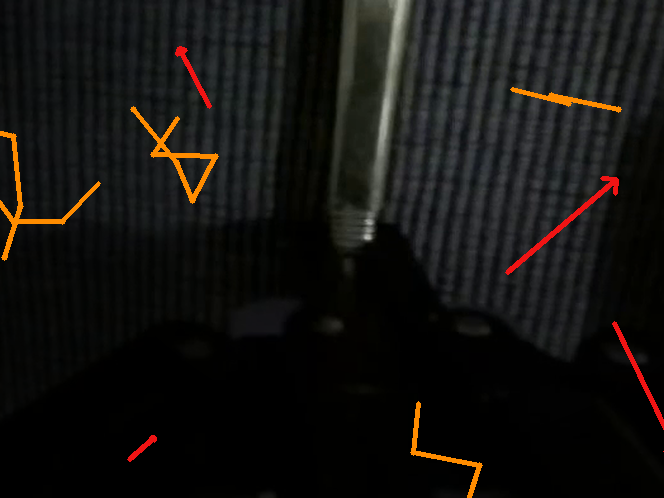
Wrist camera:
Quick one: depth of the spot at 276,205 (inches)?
approximately 6.8 in
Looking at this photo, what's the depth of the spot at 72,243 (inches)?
approximately 7.1 in
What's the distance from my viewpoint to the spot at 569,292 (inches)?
approximately 7.0 in
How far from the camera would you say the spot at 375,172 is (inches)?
approximately 6.5 in
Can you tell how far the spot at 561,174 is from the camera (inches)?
approximately 6.6 in
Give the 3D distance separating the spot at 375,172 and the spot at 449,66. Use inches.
approximately 0.9 in
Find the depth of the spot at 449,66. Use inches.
approximately 6.3 in
